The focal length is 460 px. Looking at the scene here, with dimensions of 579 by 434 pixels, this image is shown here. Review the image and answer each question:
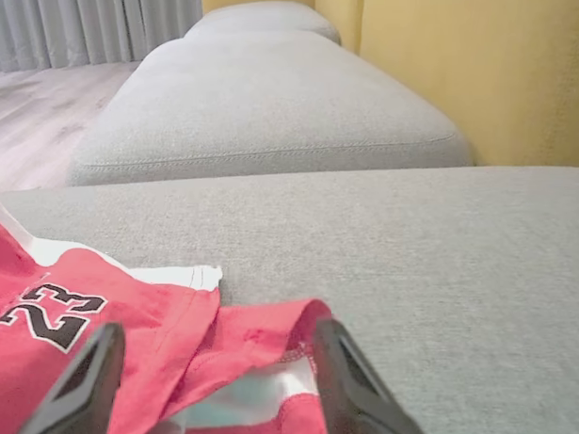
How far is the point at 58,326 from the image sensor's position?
14.6 centimetres

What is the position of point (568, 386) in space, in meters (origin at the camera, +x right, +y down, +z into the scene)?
(0.114, 0.070, 0.200)

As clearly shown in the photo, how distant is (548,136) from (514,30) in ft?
0.447

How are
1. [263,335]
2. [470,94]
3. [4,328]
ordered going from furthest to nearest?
[470,94] → [263,335] → [4,328]

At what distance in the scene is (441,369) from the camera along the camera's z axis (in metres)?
0.204

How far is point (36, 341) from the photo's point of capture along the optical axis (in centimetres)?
13.5

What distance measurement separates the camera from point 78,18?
3405 mm

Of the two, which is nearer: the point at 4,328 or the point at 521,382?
the point at 4,328

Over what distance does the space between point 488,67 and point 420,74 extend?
28.5 cm

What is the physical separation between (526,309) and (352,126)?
443 millimetres

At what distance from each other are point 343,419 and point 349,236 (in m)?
0.227

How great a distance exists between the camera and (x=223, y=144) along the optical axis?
623 millimetres

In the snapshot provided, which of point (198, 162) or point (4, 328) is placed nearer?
point (4, 328)

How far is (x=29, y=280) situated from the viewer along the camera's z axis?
8.07 inches

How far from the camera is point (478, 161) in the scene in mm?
711

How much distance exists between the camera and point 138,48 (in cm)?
352.6

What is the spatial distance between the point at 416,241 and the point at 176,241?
150 mm

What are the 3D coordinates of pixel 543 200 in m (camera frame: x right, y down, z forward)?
(0.181, -0.009, 0.372)

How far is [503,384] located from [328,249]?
122 mm

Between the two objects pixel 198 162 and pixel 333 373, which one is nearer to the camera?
pixel 333 373

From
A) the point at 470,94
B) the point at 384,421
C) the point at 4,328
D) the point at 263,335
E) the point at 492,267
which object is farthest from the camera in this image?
the point at 470,94

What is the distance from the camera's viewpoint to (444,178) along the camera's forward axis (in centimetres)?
42.1

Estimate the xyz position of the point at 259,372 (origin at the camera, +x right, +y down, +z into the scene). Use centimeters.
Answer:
(-1.1, 6.1, 17.8)
